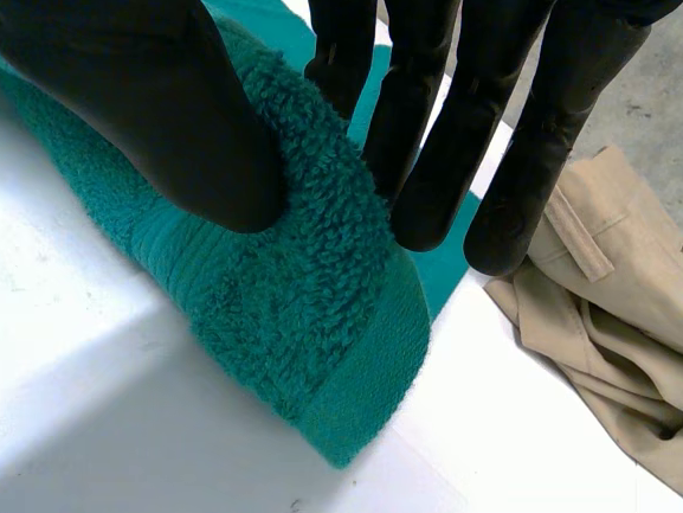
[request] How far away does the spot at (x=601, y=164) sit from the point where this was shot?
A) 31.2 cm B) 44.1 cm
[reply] A
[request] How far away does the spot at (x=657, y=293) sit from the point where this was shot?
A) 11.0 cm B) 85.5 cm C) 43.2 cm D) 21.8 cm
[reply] D
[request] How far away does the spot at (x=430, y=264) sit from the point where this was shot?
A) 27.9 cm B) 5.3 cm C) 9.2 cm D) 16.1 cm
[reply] A
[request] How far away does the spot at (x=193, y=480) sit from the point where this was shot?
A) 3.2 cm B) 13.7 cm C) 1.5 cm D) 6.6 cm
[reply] B
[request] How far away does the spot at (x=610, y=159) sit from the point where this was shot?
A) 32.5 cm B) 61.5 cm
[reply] A
